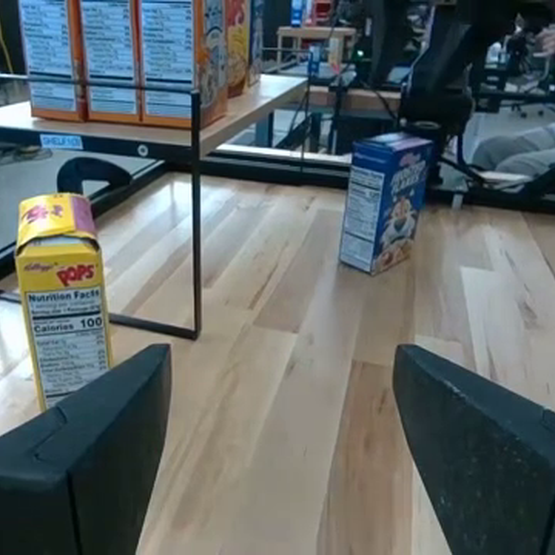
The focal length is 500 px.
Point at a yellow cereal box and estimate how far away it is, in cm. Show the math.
Location: (57, 256)
Edge pixels: (23, 305), (104, 293)
Apparent size = sqrt((104 - 23)**2 + (305 - 293)**2) = 82 px
Physical size ~ 3.9 cm
Distance from the camera = focal length * physical size / apparent size = 500 * 3.9 / 82 = 23.8 cm
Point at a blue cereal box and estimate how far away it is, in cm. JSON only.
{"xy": [392, 156], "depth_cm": 43.0}
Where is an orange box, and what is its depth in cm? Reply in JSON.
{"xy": [184, 23], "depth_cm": 31.9}
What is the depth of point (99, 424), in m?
0.069
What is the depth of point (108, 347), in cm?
27.7
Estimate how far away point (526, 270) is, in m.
0.505
